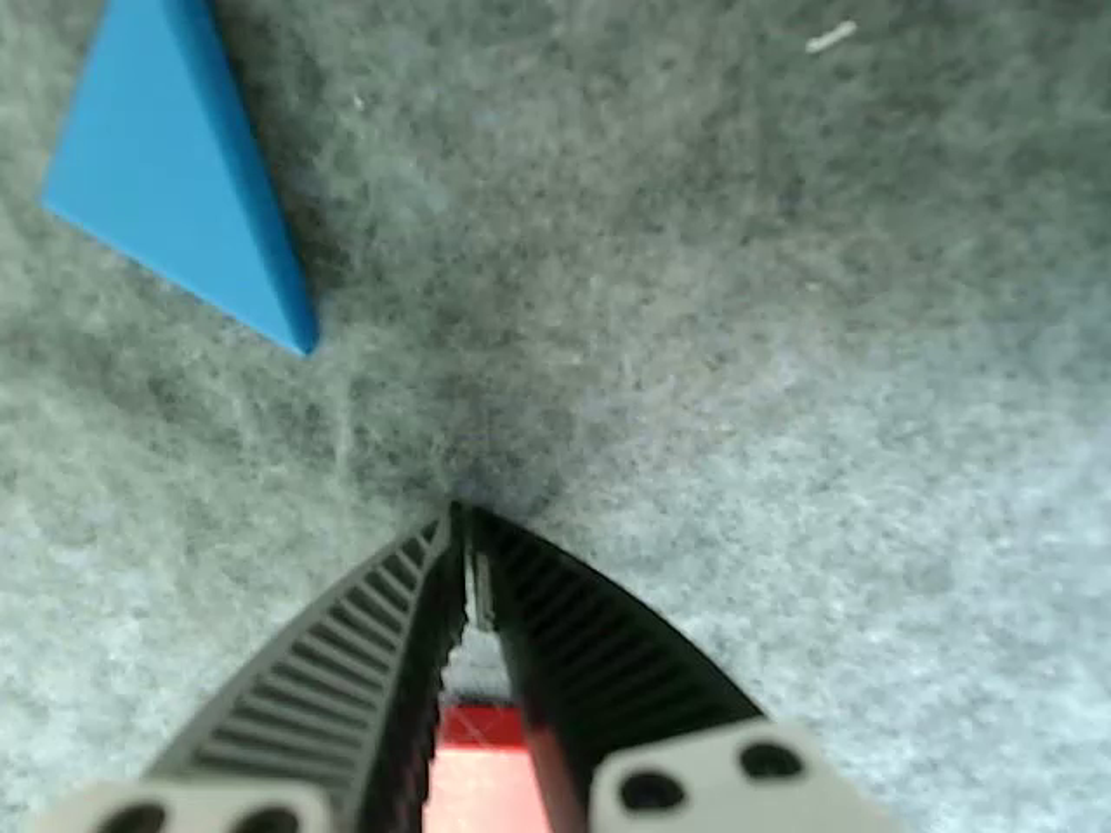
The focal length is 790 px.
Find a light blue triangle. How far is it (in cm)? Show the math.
Location: (174, 163)
Edges: (72, 223), (261, 158)
Apparent size = √((261 − 72)² + (223 − 158)²) = 200 px
Real size ≈ 2.3 cm
Depth = focal length × real size ÷ apparent size = 790 × 2.3 ÷ 200 = 9.1 cm
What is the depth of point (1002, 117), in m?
0.086
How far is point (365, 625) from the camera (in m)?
0.095
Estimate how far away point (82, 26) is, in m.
0.090
